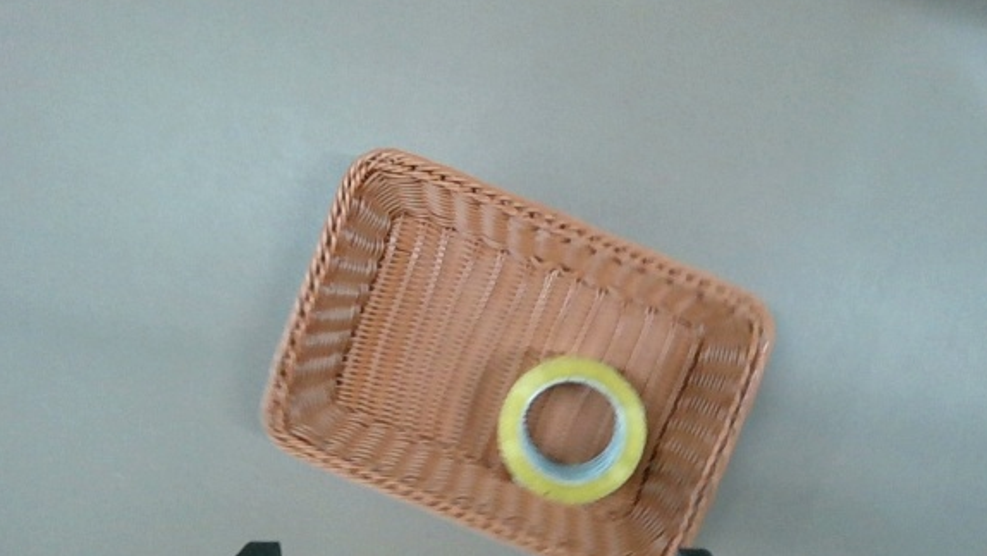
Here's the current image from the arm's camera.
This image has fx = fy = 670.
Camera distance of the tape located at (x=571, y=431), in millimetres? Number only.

569

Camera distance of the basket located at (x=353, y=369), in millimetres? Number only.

567

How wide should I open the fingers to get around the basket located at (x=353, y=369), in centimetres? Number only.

24.7

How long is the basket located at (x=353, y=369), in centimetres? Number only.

34.7

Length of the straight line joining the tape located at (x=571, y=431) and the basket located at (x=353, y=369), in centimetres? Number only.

19.3

